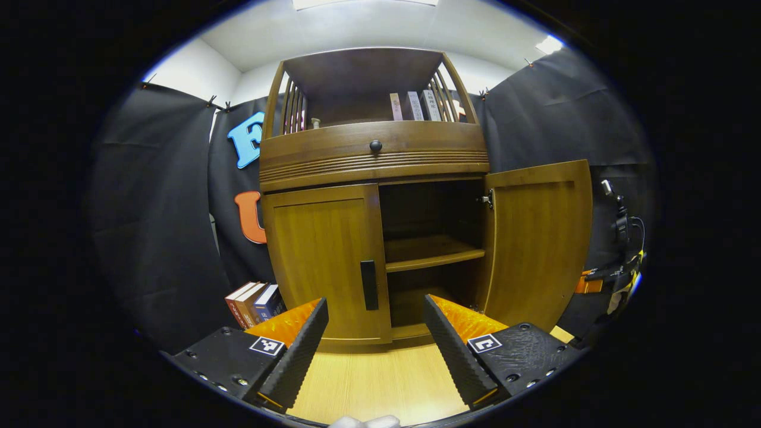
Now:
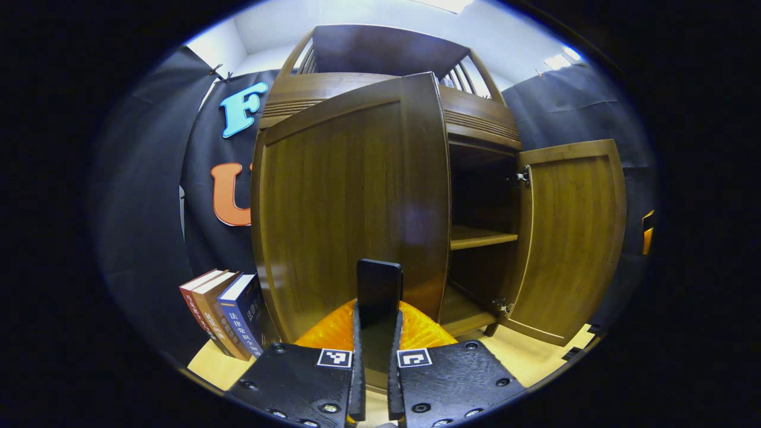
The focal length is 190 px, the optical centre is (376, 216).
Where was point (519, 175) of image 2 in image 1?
[485, 197]
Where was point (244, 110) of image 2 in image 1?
[250, 141]
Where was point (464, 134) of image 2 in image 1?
[417, 173]
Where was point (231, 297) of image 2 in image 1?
[262, 302]
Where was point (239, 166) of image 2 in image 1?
[257, 194]
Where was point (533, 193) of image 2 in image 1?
[496, 215]
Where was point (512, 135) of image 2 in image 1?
[477, 158]
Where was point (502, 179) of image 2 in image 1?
[473, 199]
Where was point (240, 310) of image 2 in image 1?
[269, 310]
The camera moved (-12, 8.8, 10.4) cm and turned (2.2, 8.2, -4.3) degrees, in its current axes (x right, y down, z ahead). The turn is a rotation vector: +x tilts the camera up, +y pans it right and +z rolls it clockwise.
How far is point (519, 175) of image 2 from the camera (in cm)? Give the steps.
Match in image 1: (485, 197)
Lens distortion: too large to triangulate
Depth: about 32.9 cm
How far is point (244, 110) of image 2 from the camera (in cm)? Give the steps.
Match in image 1: (250, 141)
Lens distortion: too large to triangulate
Depth: about 57.3 cm
